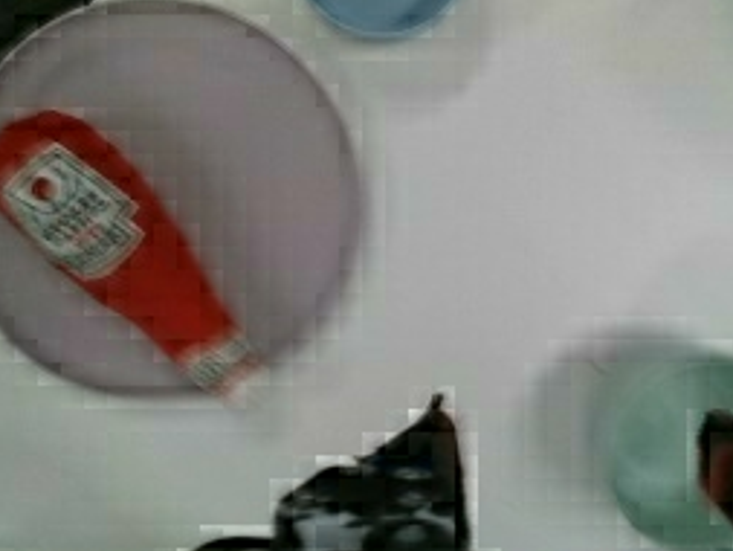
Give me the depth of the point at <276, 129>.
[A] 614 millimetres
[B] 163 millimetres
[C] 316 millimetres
A
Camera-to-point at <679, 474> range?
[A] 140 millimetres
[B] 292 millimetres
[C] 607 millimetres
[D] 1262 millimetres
C
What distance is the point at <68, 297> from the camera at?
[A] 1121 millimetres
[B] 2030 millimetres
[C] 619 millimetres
C
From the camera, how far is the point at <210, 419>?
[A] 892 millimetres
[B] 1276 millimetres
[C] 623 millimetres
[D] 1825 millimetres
C
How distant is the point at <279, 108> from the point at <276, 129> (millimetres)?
14 millimetres
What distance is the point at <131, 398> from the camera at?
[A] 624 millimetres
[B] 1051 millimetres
A
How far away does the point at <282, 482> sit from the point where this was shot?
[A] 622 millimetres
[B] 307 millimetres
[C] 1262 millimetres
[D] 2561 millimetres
A
